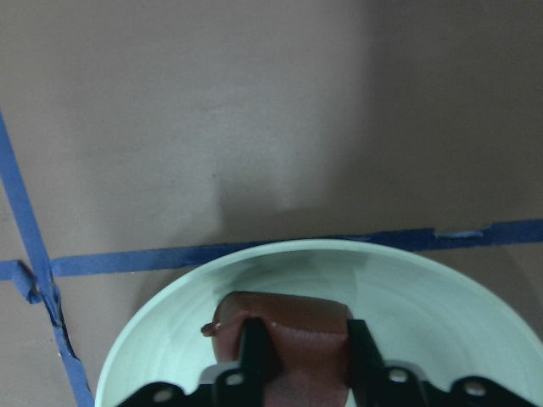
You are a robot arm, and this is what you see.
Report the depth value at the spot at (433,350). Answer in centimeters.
Roughly 17.2 centimeters from the viewpoint.

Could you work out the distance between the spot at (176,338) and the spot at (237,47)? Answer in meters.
Roughly 0.126 meters.

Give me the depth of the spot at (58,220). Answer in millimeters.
Close to 174 millimeters.

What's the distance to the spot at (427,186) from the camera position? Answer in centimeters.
I'd say 15.5 centimeters.

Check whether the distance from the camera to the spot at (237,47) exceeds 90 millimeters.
Yes.

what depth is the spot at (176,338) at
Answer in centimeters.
Looks like 17.7 centimeters.

